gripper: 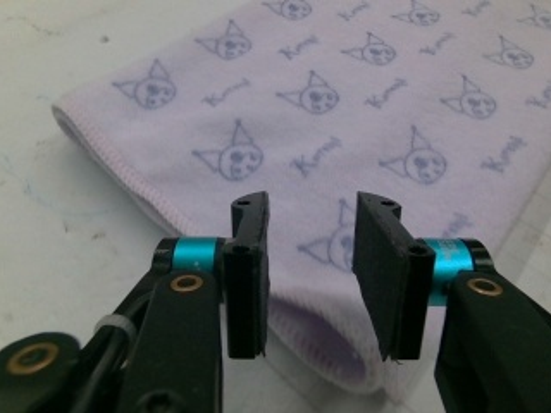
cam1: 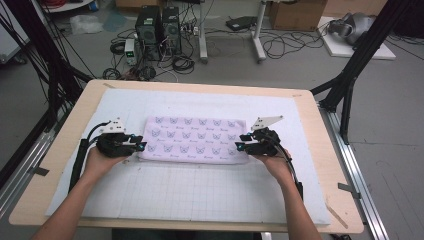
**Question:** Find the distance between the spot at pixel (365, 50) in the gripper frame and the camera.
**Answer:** 209 mm

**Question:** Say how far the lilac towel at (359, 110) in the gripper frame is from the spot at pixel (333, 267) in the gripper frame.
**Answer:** 92 mm

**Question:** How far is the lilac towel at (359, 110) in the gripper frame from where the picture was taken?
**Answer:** 180 mm

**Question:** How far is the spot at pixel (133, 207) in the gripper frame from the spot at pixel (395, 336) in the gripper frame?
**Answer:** 123 mm

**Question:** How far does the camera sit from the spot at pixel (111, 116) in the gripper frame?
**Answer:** 167 mm

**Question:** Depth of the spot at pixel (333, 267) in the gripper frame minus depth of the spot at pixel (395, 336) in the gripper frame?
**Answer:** 42 mm

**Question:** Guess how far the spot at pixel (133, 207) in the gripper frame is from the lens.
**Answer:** 162 mm

